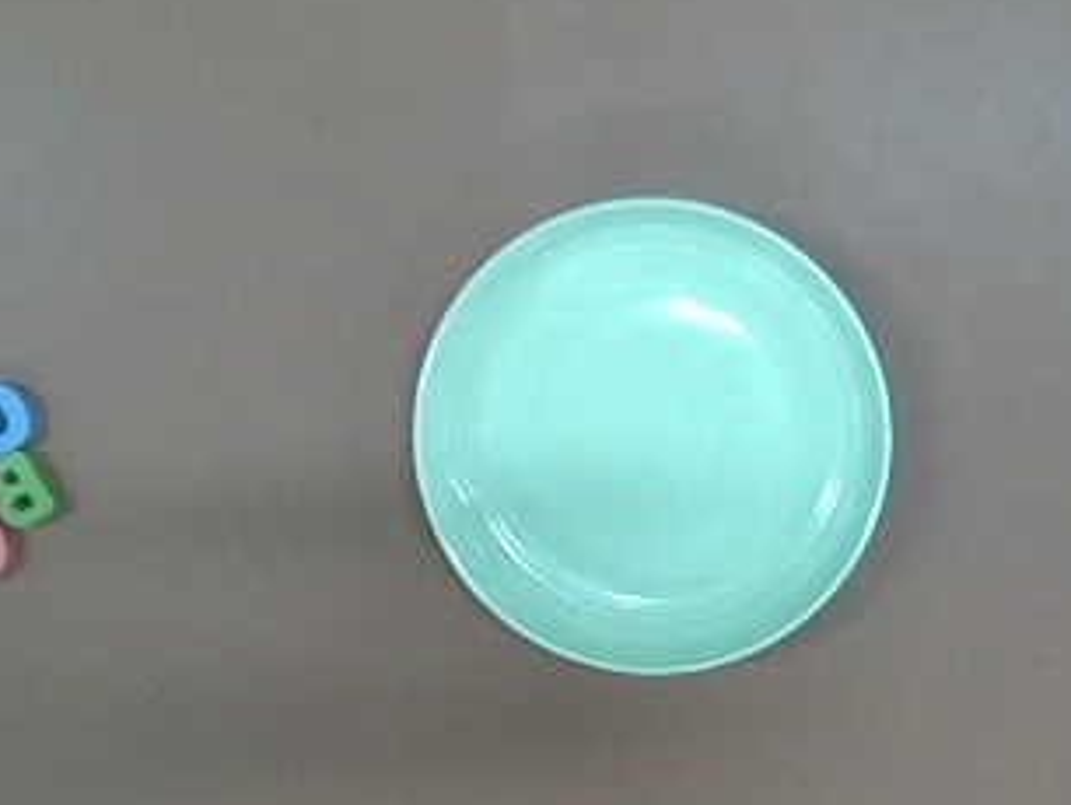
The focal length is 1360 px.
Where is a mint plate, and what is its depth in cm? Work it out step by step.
Position in the image: (656, 435)
Edges: (414, 437), (894, 437)
Apparent span = 894 - 414 = 480 px
Physical span: about 19.9 cm
Distance = focal length * physical span / apparent span = 1360 * 19.9 / 480 = 56.4 cm
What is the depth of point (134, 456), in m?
0.594
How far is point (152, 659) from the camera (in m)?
0.611
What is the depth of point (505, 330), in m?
0.570
